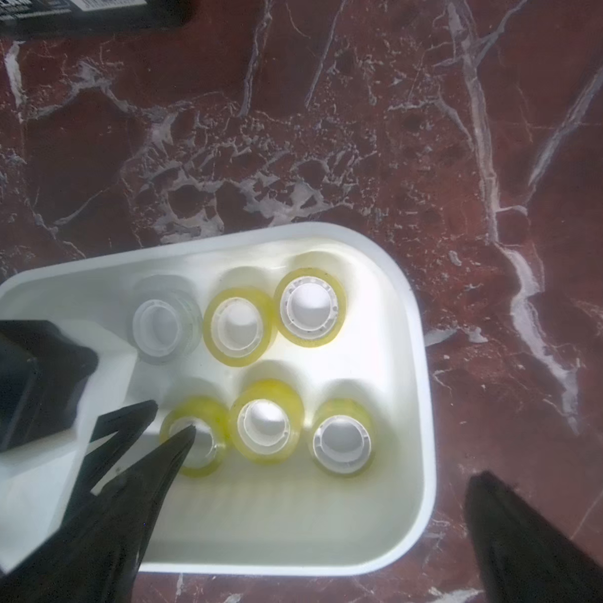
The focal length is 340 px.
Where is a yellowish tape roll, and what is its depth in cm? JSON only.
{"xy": [310, 294], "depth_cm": 21.2}
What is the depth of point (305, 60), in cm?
20.8
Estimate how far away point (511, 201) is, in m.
0.198
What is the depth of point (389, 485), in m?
0.193
